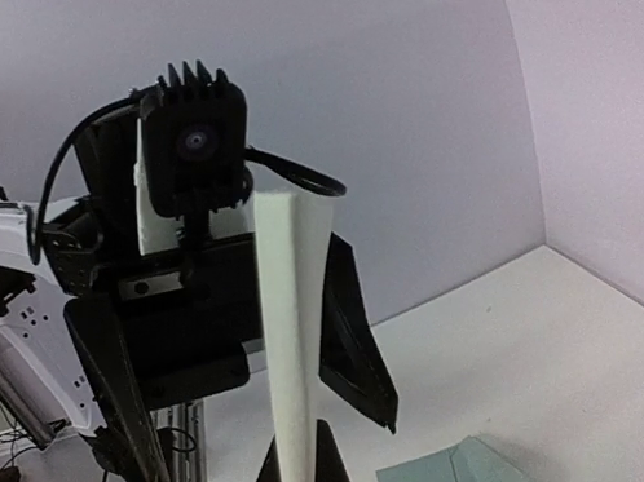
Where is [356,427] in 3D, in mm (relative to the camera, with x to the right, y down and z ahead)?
(49, 261, 587)

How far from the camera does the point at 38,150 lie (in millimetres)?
544

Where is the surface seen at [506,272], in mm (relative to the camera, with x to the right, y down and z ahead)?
(344, 61, 785)

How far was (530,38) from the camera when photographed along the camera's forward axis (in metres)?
0.623

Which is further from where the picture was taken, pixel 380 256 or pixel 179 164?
pixel 380 256

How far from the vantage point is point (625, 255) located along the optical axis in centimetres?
60.8

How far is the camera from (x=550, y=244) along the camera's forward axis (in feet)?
2.663

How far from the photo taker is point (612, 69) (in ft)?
1.614

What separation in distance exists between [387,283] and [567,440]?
0.400 m

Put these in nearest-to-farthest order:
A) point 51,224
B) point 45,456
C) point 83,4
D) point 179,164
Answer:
point 179,164, point 51,224, point 83,4, point 45,456

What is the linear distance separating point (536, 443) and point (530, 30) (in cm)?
61.0

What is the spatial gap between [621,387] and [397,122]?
505 mm

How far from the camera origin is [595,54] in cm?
50.9

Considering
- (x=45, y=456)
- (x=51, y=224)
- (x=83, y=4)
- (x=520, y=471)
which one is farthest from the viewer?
(x=45, y=456)

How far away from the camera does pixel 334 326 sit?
0.167m

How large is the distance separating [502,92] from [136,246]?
0.654 metres

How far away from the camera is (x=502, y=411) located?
1.722ft

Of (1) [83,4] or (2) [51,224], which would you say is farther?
(1) [83,4]

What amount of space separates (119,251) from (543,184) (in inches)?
29.58

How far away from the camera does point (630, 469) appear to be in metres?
0.375

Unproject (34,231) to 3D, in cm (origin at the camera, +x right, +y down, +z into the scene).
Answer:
(-22.3, -0.4, 29.6)

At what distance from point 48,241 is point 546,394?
1.926 ft
